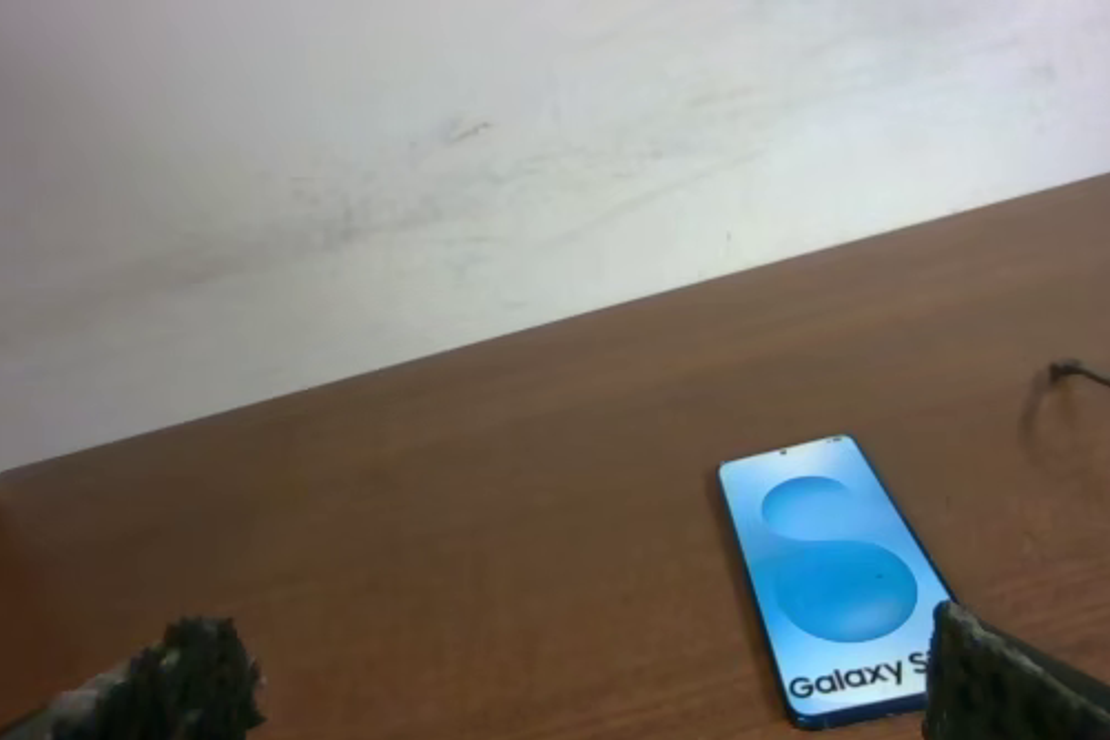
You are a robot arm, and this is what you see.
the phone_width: 73 mm.
